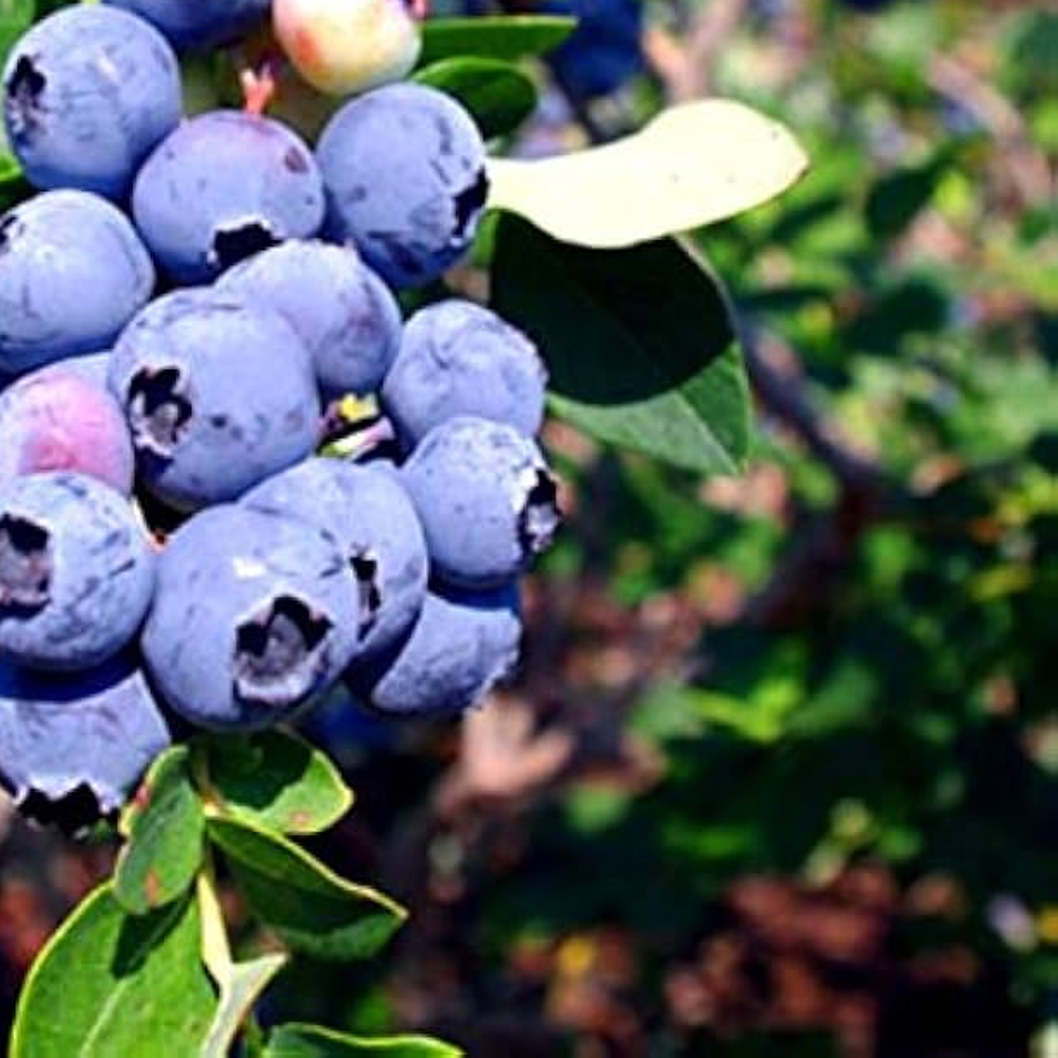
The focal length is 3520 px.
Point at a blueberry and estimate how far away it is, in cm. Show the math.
Pixel: (249, 618)
Endpoints: (194, 720), (301, 520)
Apparent span = √((301 − 194)² + (720 − 520)²) = 227 px
Actual span ≈ 1.5 cm
Depth = focal length × actual span / apparent span = 3520 × 1.5 / 227 = 23.3 cm
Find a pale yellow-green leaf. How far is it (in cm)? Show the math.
Pixel: (656, 178)
Endpoints: (494, 206), (798, 147)
Apparent span = √((798 − 494)² + (206 − 147)²) = 310 px
Actual span ≈ 2.4 cm
Depth = focal length × actual span / apparent span = 3520 × 2.4 / 310 = 27.3 cm
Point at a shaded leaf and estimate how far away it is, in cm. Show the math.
Pixel: (629, 344)
Endpoints: (497, 230), (746, 444)
Apparent span = √((746 − 497)² + (444 − 230)²) = 328 px
Actual span ≈ 2.6 cm
Depth = focal length × actual span / apparent span = 3520 × 2.6 / 328 = 27.9 cm
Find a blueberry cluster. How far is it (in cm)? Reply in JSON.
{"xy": [218, 380], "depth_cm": 23.6}
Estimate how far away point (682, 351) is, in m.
0.282
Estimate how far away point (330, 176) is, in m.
0.257
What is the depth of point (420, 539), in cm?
24.6
